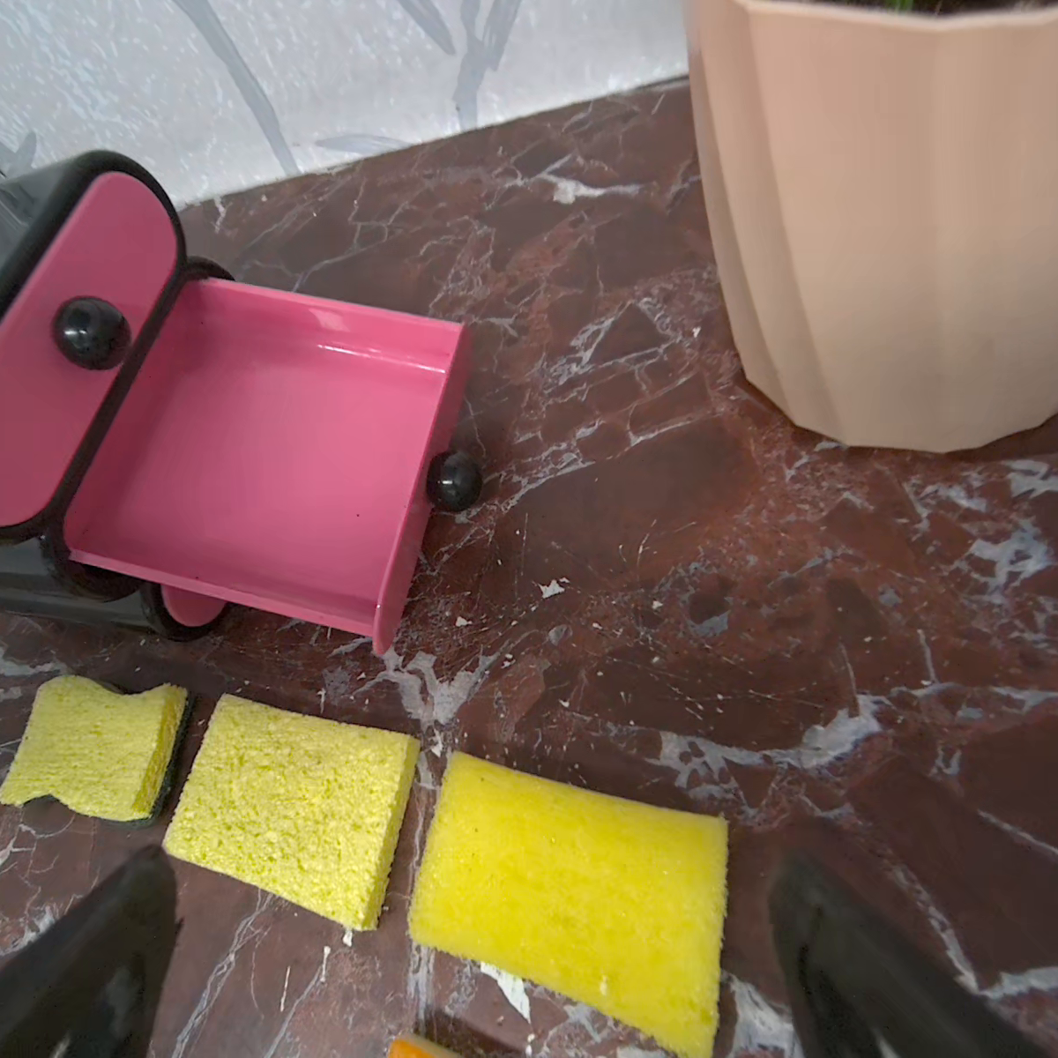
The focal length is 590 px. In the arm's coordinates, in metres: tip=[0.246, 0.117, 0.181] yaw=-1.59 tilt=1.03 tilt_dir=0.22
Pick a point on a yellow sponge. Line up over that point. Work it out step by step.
Yellow sponge: pixel (569, 887)
Where the gripper would land: (619, 889)
Gap right in the picture ~ -0.019 m
Gap up in the picture ~ 0.001 m
Picture right, in the arm's axes = (cos(yaw), sin(yaw)) = (cos(-1.59), sin(-1.59)) = (-0.019, -1.000)
Picture up, in the arm's axes = (-sin(yaw), cos(yaw)) = (1.000, -0.019)
Move = gap right * picture right + gap up * picture up = -0.019 * (-0.019, -1.000) + 0.001 * (1.000, -0.019) = (0.001, 0.019) m
Target = tip + move = (0.246, 0.117) + (0.001, 0.019) = (0.247, 0.136) m
Length of the move = sqrt(0.001**2 + 0.019**2) = 0.019 m
Lined up before moving (within 0.02 m)? 0.019 < 0.02, so yes
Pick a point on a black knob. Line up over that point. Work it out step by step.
Black knob: pixel (93, 336)
Where the gripper would land: (619, 889)
Gap right in the picture ~ -0.187 m
Gap up in the picture ~ 0.196 m
Picture right, in the arm's axes = (cos(yaw), sin(yaw)) = (cos(-1.59), sin(-1.59)) = (-0.019, -1.000)
Picture up, in the arm's axes = (-sin(yaw), cos(yaw)) = (1.000, -0.019)
Move = gap right * picture right + gap up * picture up = -0.187 * (-0.019, -1.000) + 0.196 * (1.000, -0.019) = (0.200, 0.183) m
Target = tip + move = (0.246, 0.117) + (0.200, 0.183) = (0.446, 0.300) m
Length of the move = sqrt(0.200**2 + 0.183**2) = 0.271 m
Lined up before moving (within 0.02 m)? 0.271 >= 0.02, so no
